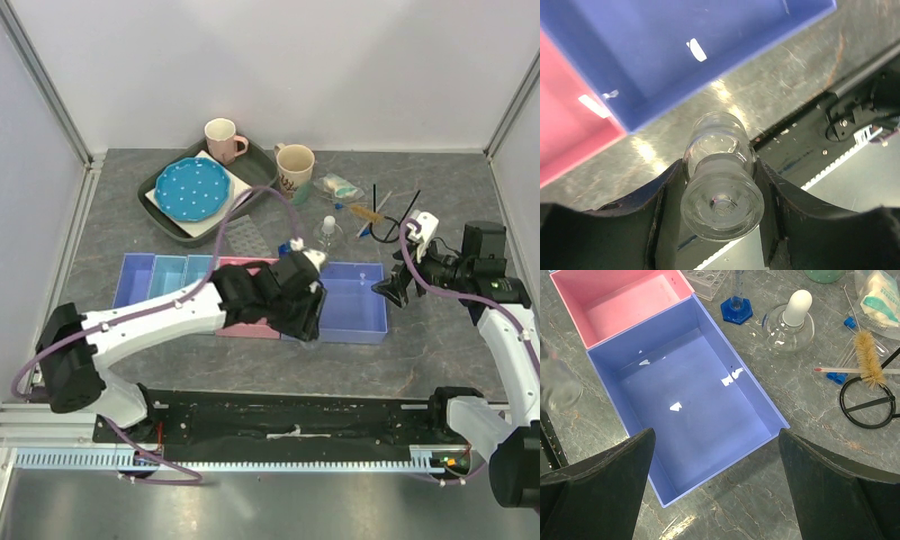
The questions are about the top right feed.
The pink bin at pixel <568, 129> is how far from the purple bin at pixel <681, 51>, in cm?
Looks like 14.6 centimetres.

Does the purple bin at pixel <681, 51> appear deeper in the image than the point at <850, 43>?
no

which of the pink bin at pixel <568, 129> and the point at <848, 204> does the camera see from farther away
The more distant is the point at <848, 204>.

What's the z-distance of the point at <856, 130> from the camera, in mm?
Roughly 359 millimetres.

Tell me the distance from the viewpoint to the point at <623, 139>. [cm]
The camera is 25.7 centimetres from the point at <623, 139>.

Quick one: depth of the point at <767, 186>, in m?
0.098 metres.

